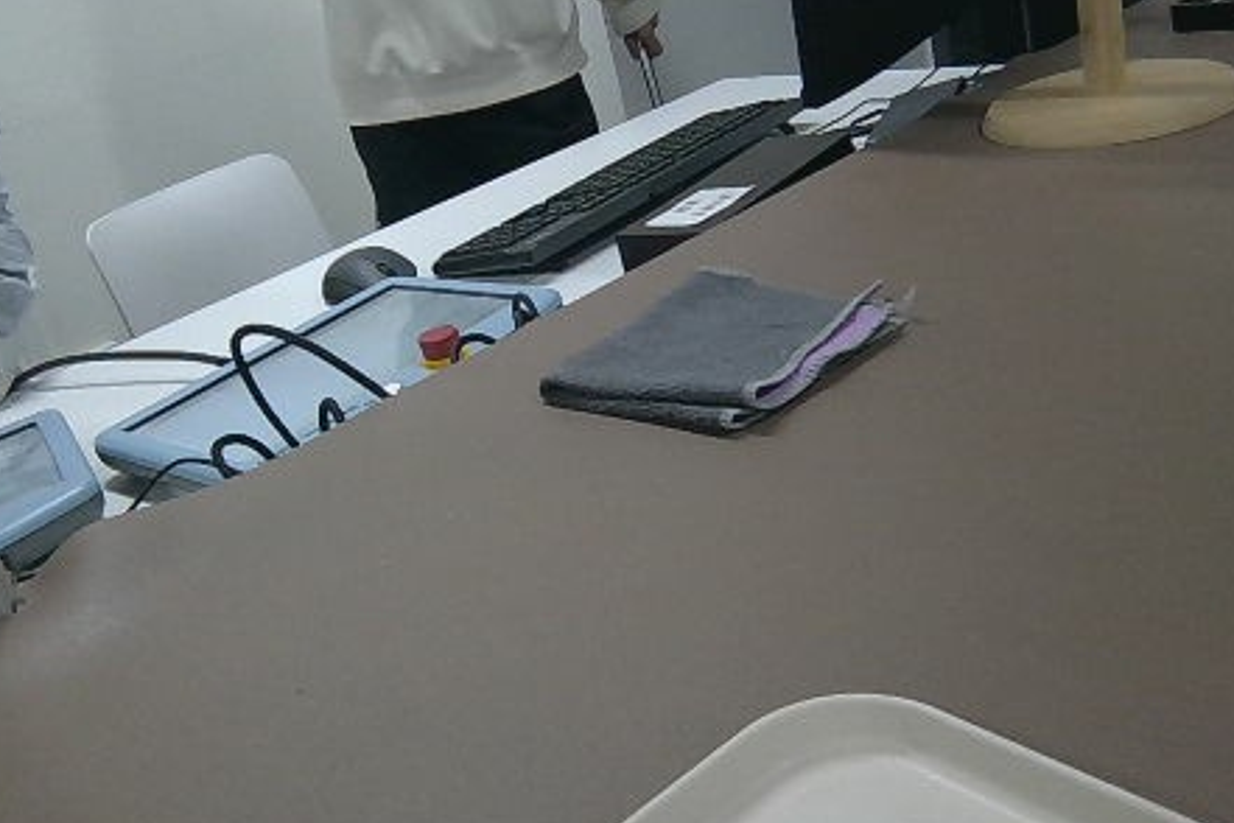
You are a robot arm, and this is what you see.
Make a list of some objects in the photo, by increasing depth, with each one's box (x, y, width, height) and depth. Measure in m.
gray cloth: [540, 269, 364, 165]; 0.567 m
black keyboard: [434, 101, 366, 176]; 1.156 m
black computer mouse: [322, 246, 95, 59]; 1.169 m
white chair: [87, 154, 246, 179]; 1.742 m

